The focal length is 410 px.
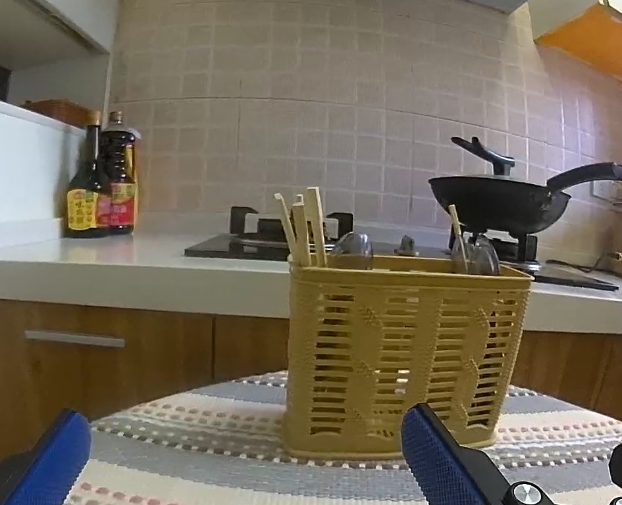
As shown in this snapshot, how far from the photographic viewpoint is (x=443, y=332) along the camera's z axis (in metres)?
0.27

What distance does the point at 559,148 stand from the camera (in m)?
1.07

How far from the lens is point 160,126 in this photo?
0.97 metres

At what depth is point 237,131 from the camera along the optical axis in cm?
99.3

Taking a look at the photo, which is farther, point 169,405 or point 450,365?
point 169,405

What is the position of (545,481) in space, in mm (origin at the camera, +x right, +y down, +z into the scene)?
(194, 168, 242)

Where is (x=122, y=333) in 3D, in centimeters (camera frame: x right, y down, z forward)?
(-22.0, 9.2, 43.1)

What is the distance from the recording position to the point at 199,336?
44.1cm

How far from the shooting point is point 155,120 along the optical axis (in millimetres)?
969

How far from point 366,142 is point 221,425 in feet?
2.82

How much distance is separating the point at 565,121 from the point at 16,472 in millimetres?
1423

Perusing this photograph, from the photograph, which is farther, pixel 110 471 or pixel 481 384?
pixel 481 384

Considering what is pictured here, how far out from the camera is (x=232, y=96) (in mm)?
982

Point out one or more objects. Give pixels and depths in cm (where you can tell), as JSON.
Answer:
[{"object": "gas stove", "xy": [247, 240]}, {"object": "tan slotted plastic utensil basket", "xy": [405, 359], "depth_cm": 27.3}, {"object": "black wok", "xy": [499, 200], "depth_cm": 68.2}, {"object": "white counter", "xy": [114, 254]}]

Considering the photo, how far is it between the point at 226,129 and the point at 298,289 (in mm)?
826

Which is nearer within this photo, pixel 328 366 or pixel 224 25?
pixel 328 366

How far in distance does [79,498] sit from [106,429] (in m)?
0.09

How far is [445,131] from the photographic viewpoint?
3.401 feet
